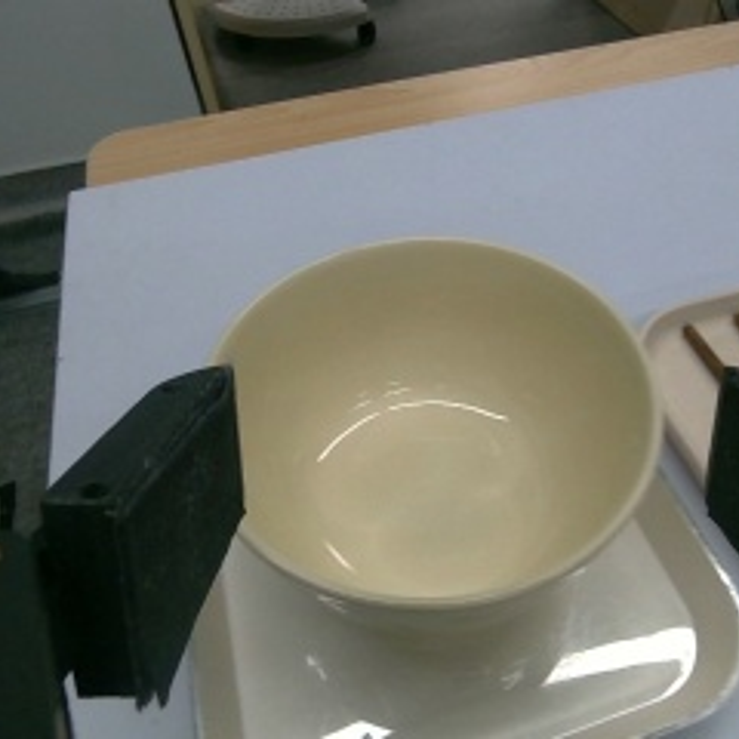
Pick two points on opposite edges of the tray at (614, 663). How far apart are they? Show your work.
Real size ≈ 15.3 cm
Edges: (194, 678), (733, 595)
Apparent size = sqrt((733 - 194)^2 + (678 - 595)^2) = 545 px
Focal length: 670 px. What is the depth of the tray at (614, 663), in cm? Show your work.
Depth = focal length * real size / apparent size = 670 * 15.3 / 545 = 18.8 cm
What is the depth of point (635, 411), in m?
0.176
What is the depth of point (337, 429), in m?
0.227
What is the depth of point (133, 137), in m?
0.429
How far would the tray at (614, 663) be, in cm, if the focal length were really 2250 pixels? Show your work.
Depth = focal length * real size / apparent size = 2250 * 15.3 / 545 = 63.2 cm
